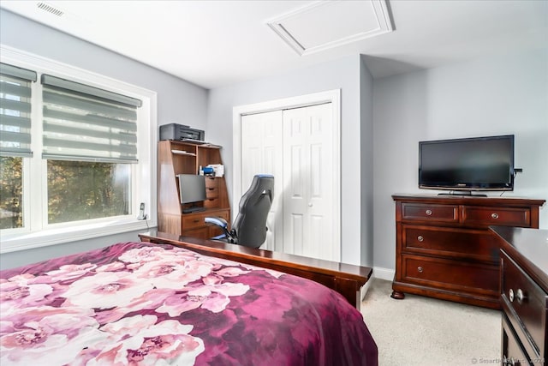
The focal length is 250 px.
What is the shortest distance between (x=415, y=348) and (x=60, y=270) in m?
2.28

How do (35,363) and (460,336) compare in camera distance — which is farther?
(460,336)

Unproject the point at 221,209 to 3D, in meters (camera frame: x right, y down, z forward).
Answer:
(-0.68, 0.34, 3.21)

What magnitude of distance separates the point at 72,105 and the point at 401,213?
3.33 meters

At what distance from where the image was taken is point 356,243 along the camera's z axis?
2.59m

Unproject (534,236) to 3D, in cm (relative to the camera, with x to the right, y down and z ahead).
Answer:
(97, 20, 93)

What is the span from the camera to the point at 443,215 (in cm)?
233

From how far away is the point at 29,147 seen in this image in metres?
2.07

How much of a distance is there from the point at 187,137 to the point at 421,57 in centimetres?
273

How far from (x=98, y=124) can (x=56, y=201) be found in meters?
0.82

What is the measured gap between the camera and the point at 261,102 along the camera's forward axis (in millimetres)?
3160

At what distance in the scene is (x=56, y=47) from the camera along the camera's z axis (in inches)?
84.0

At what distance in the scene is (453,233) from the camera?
232 cm

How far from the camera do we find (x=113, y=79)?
2512 millimetres

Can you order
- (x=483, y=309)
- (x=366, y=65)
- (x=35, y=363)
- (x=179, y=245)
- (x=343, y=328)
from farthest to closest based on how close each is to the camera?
(x=366, y=65) → (x=483, y=309) → (x=179, y=245) → (x=343, y=328) → (x=35, y=363)

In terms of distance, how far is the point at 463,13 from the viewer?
74.6 inches

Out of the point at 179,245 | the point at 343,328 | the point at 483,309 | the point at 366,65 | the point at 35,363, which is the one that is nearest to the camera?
the point at 35,363

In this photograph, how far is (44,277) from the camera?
1.15 meters

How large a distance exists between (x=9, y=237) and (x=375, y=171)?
3622 millimetres

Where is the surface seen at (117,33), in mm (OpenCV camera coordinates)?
(-1376, -1312, 2189)

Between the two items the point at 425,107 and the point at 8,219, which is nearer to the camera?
the point at 8,219

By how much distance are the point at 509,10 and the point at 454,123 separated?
113 cm

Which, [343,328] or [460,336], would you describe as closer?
[343,328]
